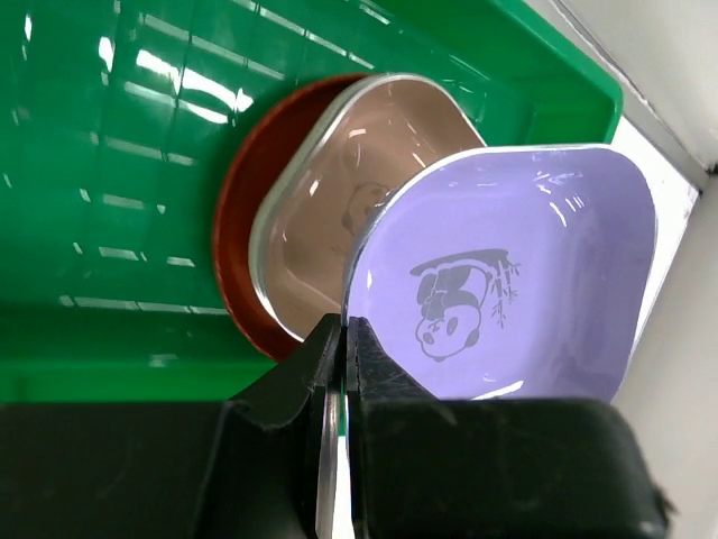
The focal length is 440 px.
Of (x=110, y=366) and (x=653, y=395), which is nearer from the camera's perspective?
(x=110, y=366)

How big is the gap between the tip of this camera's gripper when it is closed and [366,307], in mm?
13

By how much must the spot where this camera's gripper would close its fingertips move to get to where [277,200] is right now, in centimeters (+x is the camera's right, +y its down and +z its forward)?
(-3.2, -5.0, 4.8)

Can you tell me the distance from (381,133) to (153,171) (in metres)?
0.11

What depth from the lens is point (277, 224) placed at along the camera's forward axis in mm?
204

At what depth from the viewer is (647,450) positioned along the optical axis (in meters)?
0.61

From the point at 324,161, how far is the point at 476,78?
0.14m

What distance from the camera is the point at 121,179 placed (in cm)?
19.4

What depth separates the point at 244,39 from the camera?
0.668 ft

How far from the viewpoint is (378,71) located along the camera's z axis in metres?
0.25

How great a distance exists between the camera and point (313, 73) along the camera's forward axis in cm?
22.7

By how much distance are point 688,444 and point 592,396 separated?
53.0 cm

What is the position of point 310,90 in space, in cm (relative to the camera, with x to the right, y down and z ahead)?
(-2.4, -8.7, 20.6)

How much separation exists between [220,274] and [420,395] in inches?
6.00

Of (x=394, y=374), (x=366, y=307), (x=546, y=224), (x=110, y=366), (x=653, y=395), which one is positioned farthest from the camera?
(x=653, y=395)

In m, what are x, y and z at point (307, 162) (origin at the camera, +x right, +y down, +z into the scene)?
(-0.025, -0.052, 0.199)

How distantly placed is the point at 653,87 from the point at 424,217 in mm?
397

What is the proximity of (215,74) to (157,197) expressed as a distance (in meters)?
0.06

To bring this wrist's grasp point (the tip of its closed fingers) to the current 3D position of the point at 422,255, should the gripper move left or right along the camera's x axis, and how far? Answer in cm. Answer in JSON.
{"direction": "right", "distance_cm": 2.8}

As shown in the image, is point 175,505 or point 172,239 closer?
point 175,505

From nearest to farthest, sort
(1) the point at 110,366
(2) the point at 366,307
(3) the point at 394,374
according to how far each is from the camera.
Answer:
1. (3) the point at 394,374
2. (2) the point at 366,307
3. (1) the point at 110,366

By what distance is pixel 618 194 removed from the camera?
17.1cm

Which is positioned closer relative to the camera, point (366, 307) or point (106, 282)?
point (366, 307)

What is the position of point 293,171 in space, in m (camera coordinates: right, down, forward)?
(-0.031, -0.047, 0.198)

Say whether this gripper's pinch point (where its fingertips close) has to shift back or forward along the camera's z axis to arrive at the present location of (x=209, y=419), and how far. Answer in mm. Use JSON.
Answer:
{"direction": "back", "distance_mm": 116}

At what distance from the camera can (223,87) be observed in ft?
0.67

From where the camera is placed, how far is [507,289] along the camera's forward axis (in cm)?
19.0
